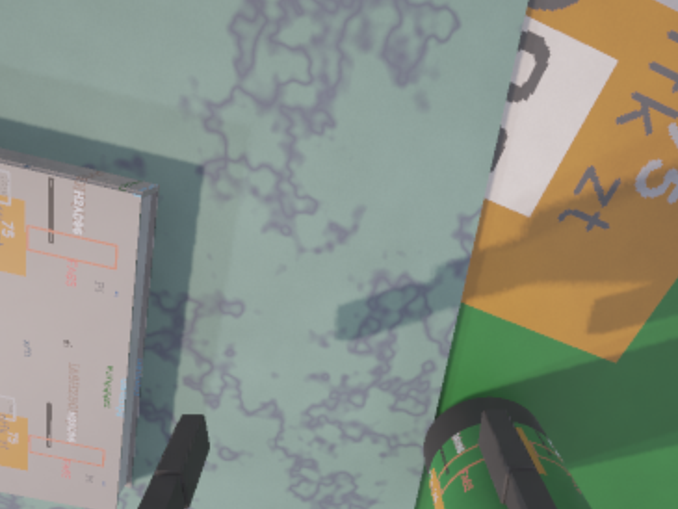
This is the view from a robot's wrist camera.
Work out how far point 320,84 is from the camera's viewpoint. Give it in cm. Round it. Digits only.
14
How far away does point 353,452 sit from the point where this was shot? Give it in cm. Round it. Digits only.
18
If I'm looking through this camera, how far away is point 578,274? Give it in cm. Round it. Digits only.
16
